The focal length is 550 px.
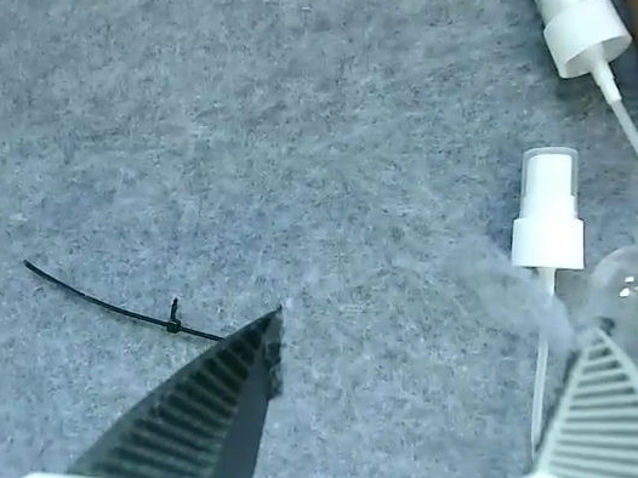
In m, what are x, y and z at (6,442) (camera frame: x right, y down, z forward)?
(-0.138, 0.090, 0.237)

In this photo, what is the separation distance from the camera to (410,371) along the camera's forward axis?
0.680 feet

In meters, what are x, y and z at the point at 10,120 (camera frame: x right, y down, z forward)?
(-0.139, -0.053, 0.243)

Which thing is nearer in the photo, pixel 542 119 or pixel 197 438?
pixel 197 438

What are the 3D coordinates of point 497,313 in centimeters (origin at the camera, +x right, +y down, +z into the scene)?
(6.5, 2.7, 20.3)

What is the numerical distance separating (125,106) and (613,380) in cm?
20.7

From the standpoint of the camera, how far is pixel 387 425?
0.208 m

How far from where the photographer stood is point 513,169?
20.4cm

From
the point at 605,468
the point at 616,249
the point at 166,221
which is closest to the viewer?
the point at 605,468

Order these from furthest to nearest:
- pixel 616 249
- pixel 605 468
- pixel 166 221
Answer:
1. pixel 166 221
2. pixel 616 249
3. pixel 605 468

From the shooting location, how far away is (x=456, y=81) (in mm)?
209

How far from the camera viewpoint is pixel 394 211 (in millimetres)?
211

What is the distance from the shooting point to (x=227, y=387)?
10.6cm

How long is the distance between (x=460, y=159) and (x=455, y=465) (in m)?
0.113

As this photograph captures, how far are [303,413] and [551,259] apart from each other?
107mm

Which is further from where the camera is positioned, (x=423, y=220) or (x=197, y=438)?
(x=423, y=220)

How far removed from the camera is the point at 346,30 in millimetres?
217

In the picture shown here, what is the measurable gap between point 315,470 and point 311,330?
0.054 m

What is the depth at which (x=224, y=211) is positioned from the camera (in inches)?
8.78

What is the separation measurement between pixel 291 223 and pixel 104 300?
88 millimetres

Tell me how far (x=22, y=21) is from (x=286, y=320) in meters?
0.180

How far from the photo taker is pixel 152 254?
0.749 ft

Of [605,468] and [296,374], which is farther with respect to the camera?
[296,374]
